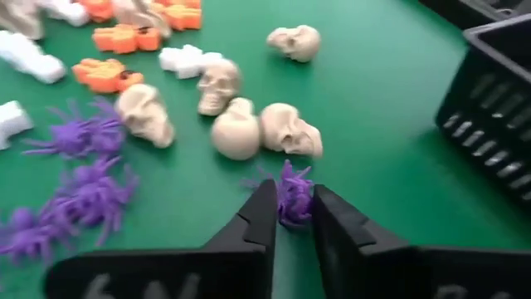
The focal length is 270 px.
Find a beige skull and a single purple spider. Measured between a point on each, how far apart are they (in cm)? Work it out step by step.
Beige skull: pixel (292, 130), depth ≈ 12.3 cm
Single purple spider: pixel (290, 180), depth ≈ 11.7 cm
Gap across the image ≈ 2.2 cm
Depth gap = 12.3 - 11.7 = 0.6 cm
Total distance = √(gap across the image² + depth gap²) = √(2.2² + 0.6²) = 2.3 cm
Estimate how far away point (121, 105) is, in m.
0.122
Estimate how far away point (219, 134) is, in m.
0.122
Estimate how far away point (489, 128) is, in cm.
12.6
